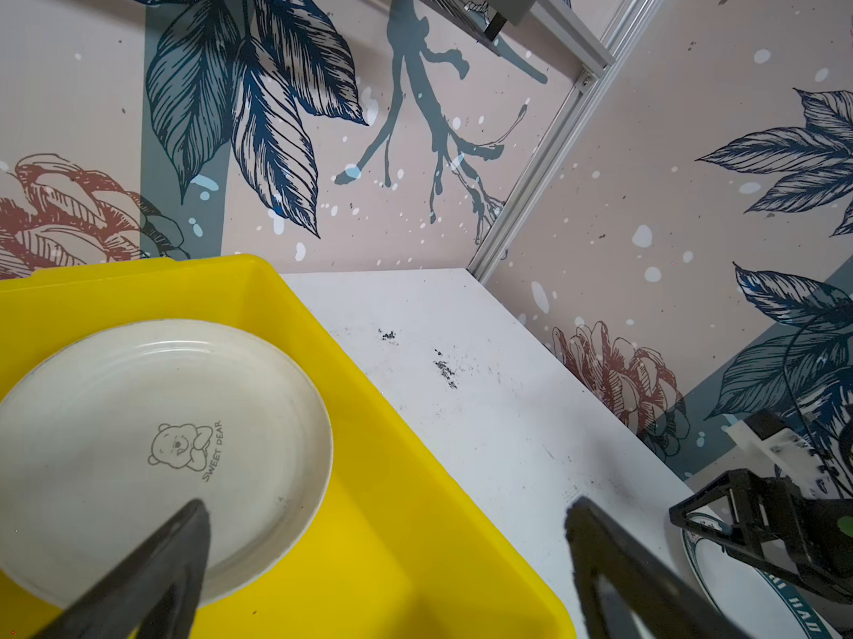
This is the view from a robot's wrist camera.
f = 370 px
1. Compute the left/right, up/down and forward/back components of the move to the yellow bin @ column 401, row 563, in the hand frame.
[A] right: 0.6 inches; up: 8.4 inches; forward: 4.4 inches
[B] right: 0.6 inches; down: 8.4 inches; forward: 4.4 inches
[B] right: 0.6 inches; down: 8.4 inches; forward: 4.4 inches
2. What lateral offset separates the thin-rimmed white plate @ column 167, row 412 from the gripper's fingertips?
[A] left: 6.3 inches
[B] right: 6.3 inches
[A] left: 6.3 inches
3. Along the direction of approach, how far does the thin-rimmed white plate @ column 167, row 412 lie ahead of the tips?
[A] 10.3 inches
[B] 5.9 inches
[C] 18.1 inches
[B] 5.9 inches
